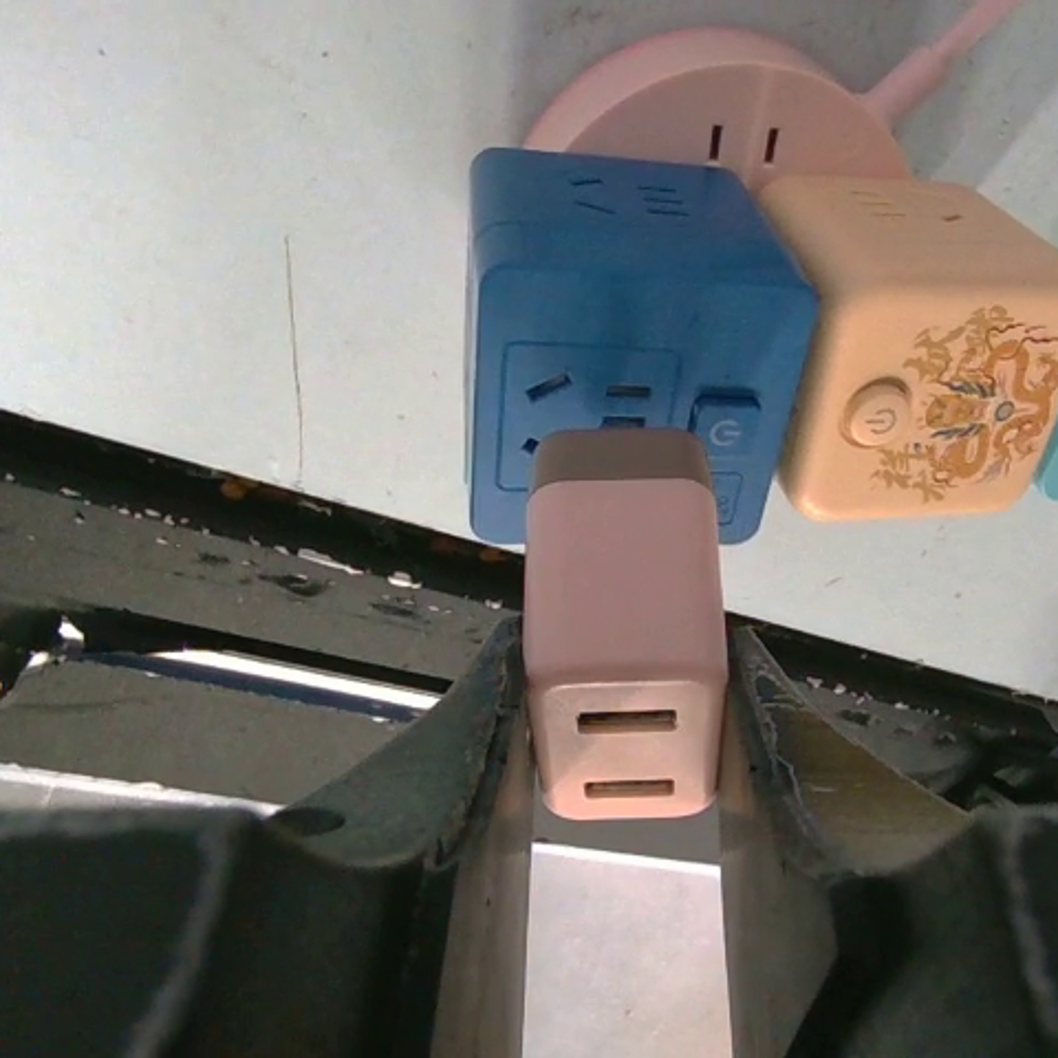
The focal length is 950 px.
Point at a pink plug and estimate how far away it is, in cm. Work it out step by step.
Location: (629, 563)
Edges: (618, 430), (631, 818)
Size in pixels = sqrt((631 - 618)^2 + (818 - 430)^2) = 388 px
True size ≈ 5.5 cm
Distance = focal length * true size / size in pixels = 950 * 5.5 / 388 = 13.5 cm
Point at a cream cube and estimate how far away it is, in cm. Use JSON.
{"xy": [931, 353], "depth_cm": 17.8}
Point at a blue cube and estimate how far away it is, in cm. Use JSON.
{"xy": [644, 309], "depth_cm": 16.0}
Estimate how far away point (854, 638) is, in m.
0.363
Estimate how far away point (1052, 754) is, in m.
0.434
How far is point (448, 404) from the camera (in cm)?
26.5
